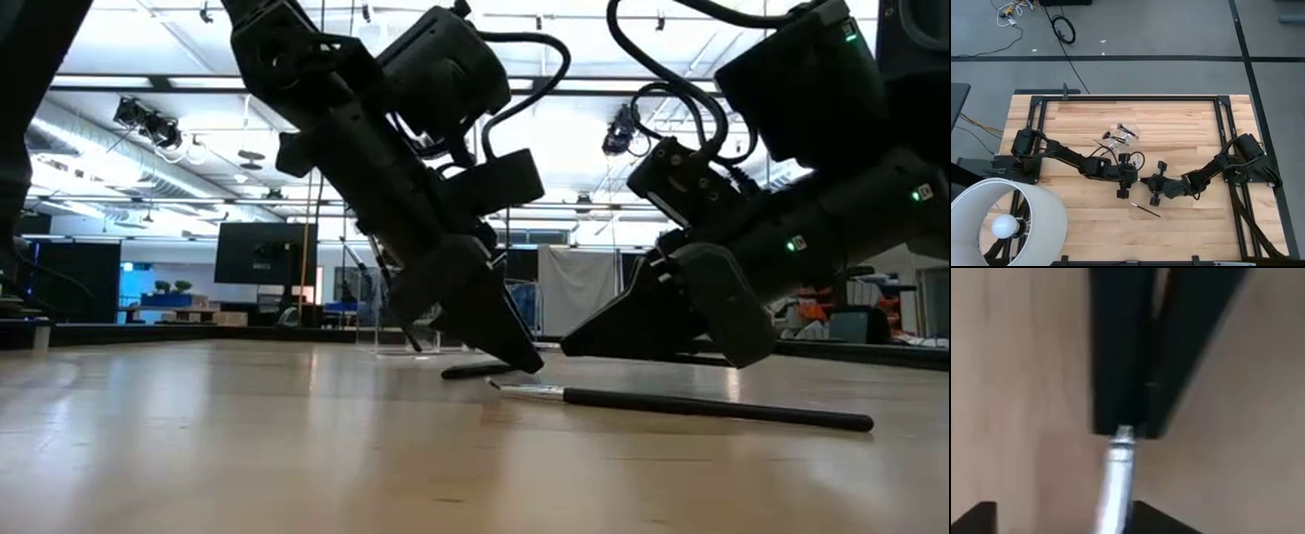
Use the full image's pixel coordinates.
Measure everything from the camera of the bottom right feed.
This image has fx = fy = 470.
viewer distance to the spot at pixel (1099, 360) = 4 in
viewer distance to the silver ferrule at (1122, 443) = 4 in
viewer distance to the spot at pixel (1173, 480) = 5 in
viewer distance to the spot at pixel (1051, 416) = 5 in
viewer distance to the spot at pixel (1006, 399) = 5 in
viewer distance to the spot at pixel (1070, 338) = 5 in
